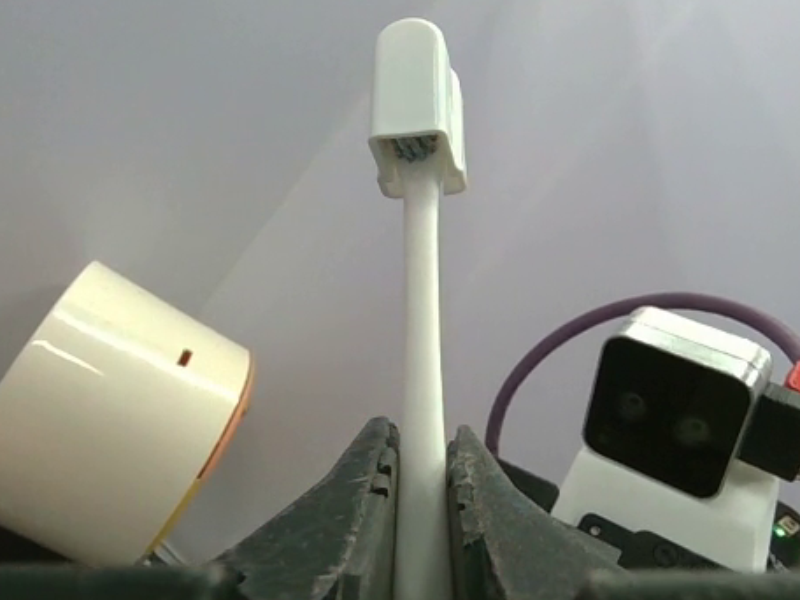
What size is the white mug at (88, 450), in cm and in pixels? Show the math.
Actual size: about 22.6 cm
Opposite edges: (35, 540), (174, 308)
Size in the image = sqrt((174 - 35)^2 + (540 - 308)^2) = 270 px
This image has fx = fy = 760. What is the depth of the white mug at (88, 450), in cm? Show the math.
Depth = focal length * actual size / size in the image = 760 * 22.6 / 270 = 63.6 cm
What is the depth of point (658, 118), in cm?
75.0
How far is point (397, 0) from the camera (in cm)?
82.5
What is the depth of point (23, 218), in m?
0.65
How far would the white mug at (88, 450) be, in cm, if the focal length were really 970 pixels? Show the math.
Depth = focal length * actual size / size in the image = 970 * 22.6 / 270 = 81.2 cm
